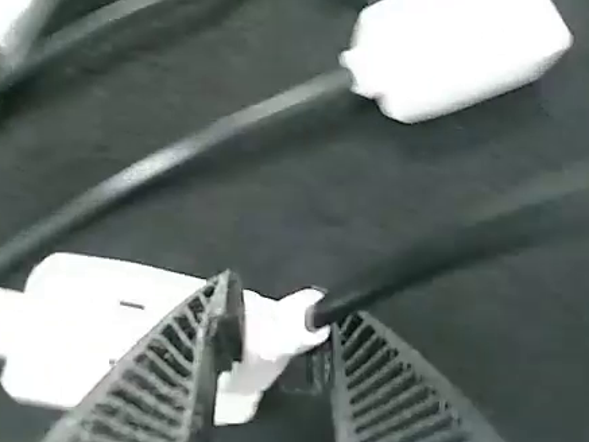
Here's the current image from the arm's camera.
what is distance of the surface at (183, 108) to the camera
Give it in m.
0.160 m.

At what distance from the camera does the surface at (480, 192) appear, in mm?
Estimated at 161 mm.

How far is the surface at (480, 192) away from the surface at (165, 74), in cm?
Roughly 8.8 cm.

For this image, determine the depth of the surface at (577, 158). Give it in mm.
165 mm or so.

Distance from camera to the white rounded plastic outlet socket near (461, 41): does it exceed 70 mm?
Yep.

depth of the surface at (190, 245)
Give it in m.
Roughly 0.151 m.

